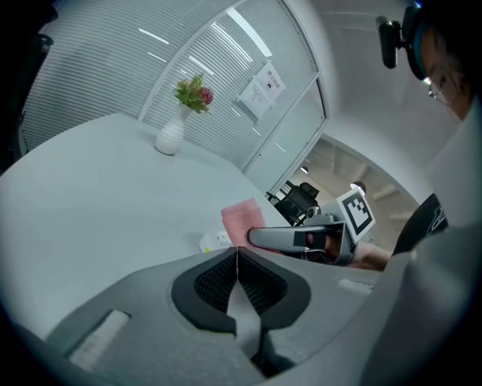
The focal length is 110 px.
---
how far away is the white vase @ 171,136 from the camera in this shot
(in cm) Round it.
36 cm.
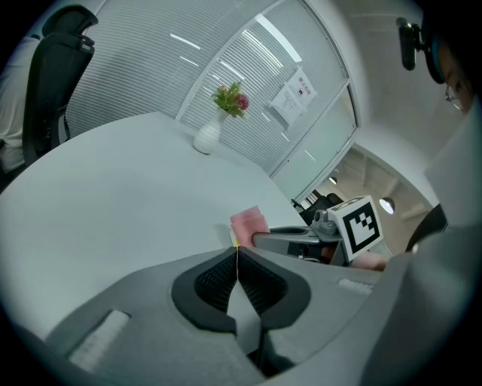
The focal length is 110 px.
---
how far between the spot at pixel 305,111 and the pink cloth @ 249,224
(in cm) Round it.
130 cm.
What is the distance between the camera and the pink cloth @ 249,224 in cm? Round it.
19 cm.
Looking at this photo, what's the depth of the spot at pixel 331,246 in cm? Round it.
12 cm.
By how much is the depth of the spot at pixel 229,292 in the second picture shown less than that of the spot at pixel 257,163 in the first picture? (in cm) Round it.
142 cm.
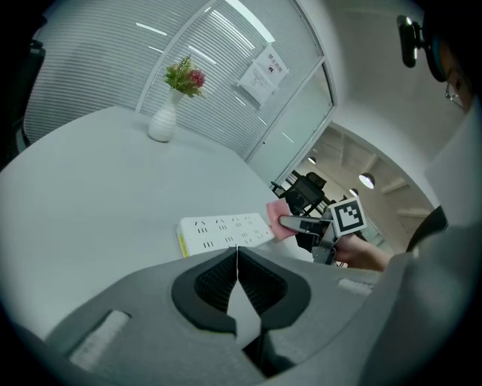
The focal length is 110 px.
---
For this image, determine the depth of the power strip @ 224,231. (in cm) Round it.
20 cm.
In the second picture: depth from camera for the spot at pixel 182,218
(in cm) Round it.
19 cm.
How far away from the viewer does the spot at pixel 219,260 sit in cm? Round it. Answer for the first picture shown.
8 cm.
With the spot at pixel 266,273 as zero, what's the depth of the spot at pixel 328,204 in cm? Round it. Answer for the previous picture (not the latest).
146 cm.
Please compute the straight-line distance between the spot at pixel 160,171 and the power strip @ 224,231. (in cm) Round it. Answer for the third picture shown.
23 cm.
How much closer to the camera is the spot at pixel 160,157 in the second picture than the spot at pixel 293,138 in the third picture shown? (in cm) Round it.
125 cm.
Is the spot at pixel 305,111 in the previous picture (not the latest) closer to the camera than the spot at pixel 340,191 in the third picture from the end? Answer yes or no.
Yes.
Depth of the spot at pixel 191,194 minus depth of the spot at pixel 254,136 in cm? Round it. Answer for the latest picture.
-88 cm.
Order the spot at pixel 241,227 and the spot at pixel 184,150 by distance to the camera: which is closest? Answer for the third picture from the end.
The spot at pixel 241,227.
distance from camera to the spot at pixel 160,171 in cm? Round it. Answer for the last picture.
26 cm.
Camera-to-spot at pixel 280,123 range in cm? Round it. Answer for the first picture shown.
118 cm.
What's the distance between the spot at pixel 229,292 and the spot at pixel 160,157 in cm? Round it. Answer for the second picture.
34 cm.
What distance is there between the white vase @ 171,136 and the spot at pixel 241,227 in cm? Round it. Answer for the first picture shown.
42 cm.
